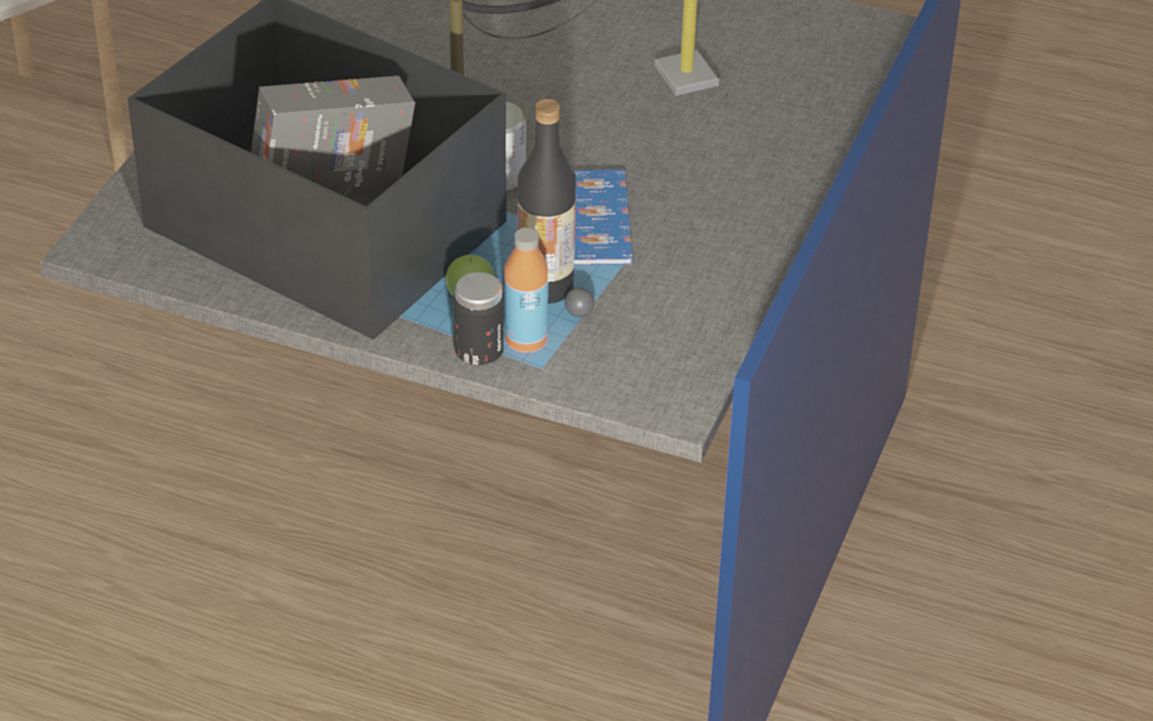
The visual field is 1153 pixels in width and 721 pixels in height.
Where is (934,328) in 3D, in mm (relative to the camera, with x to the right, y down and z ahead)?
(640, -57, 4630)

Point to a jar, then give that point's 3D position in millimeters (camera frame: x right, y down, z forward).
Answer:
(478,318), at (-125, -54, 3309)

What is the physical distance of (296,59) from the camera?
11.962ft

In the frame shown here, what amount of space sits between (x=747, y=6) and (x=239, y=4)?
65.63 inches

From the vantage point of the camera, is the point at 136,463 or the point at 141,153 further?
the point at 136,463

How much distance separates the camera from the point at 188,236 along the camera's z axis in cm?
351.8

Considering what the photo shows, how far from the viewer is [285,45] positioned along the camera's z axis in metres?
3.64

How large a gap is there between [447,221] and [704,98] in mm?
548

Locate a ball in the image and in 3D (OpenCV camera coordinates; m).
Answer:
(579, 302), at (0.004, -0.077, 3.416)

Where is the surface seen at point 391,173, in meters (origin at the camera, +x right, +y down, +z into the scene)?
(-0.250, -0.252, 3.497)

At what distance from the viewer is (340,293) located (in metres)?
3.39

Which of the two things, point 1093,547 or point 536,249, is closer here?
point 536,249

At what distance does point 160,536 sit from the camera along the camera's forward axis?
4.22 meters

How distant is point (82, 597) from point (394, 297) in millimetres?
1014

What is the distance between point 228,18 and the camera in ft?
17.37

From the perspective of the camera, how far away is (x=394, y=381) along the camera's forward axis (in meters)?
4.50

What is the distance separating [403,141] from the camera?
11.380 feet

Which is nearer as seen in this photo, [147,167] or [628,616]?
[147,167]

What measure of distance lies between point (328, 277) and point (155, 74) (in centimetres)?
189.7
